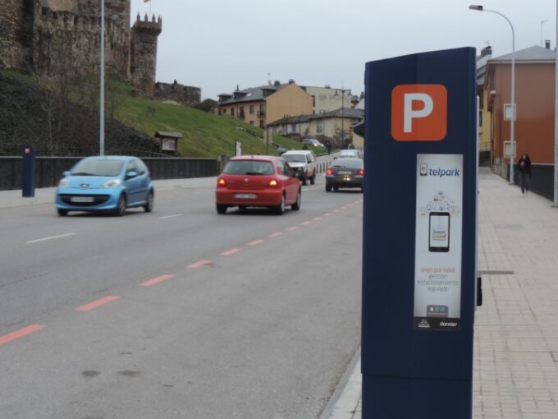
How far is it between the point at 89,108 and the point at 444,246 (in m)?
46.6

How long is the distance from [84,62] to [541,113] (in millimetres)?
36703

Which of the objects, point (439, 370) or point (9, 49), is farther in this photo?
point (9, 49)

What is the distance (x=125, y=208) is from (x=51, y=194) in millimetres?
10485

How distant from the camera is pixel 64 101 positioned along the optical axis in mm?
46890

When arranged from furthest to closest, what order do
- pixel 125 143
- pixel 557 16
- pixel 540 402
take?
pixel 125 143 > pixel 557 16 > pixel 540 402

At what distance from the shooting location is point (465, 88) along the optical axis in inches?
131

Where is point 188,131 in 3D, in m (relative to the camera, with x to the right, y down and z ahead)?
(-7.55, -6.54, 76.44)

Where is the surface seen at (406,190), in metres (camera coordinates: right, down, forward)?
(0.47, -0.07, 3.36)

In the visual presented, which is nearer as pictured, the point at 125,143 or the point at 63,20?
the point at 125,143

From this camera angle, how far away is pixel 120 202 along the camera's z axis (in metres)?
22.5

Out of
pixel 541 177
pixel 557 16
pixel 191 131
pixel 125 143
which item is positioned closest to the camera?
pixel 557 16

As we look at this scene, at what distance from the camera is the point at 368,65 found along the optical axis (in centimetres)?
346

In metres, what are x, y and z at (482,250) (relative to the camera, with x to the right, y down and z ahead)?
(3.26, 0.65, 14.55)

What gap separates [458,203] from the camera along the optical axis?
335 centimetres

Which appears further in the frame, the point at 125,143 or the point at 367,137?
the point at 125,143

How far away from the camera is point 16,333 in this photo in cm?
776

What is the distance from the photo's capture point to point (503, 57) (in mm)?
75572

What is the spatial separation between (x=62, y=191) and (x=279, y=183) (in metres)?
5.34

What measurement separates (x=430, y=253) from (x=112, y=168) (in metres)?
20.6

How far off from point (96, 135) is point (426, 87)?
45.6 metres

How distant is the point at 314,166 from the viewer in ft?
160

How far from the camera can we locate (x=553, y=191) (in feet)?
101
